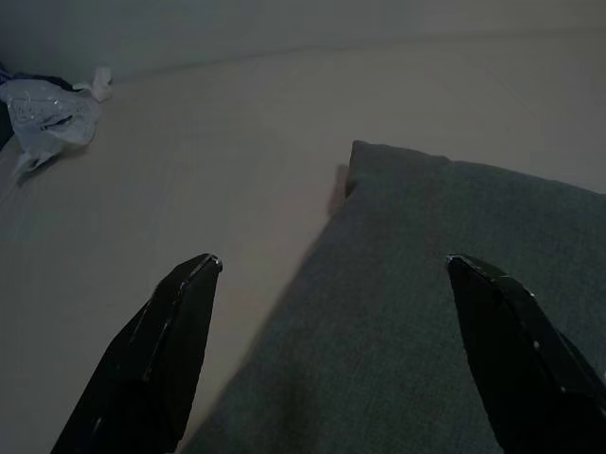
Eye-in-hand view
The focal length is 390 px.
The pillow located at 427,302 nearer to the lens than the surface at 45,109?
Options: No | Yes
Yes
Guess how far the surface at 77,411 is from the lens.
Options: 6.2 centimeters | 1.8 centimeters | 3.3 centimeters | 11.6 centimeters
6.2 centimeters
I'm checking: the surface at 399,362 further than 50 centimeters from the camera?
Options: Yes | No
No
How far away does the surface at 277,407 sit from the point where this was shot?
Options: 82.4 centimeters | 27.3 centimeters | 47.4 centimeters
27.3 centimeters
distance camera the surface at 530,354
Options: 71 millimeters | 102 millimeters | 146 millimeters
71 millimeters
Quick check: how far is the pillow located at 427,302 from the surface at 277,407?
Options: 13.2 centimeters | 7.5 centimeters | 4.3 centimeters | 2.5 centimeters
13.2 centimeters
